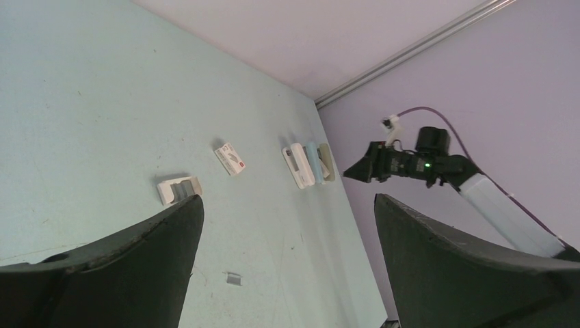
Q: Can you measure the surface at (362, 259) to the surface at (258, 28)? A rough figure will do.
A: Approx. 26 inches
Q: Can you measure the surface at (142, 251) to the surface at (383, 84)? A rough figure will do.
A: Approx. 37 inches
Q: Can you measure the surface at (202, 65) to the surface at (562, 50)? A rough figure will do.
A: Approx. 33 inches
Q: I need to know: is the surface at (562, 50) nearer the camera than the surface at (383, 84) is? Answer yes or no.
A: Yes
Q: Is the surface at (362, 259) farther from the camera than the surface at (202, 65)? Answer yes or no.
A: Yes
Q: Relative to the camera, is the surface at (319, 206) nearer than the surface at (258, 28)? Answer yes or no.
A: No
